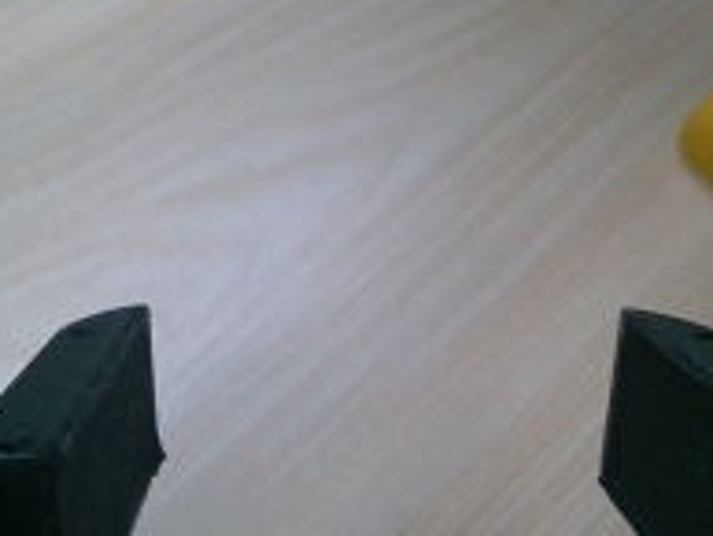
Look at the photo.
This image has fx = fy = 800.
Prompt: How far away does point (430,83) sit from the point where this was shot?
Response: 234 millimeters, roughly.

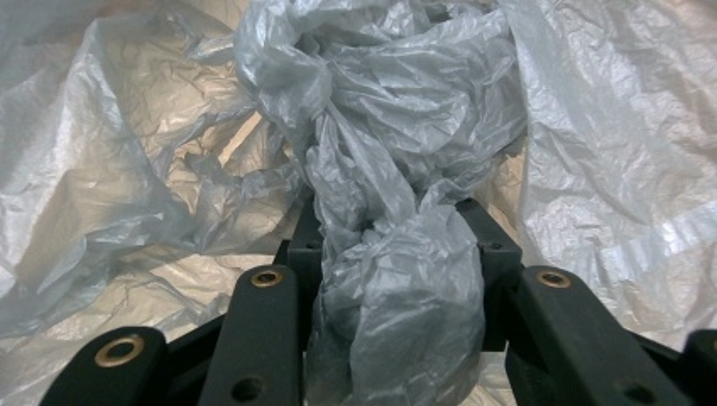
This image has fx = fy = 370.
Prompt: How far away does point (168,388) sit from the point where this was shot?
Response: 64 millimeters, roughly.

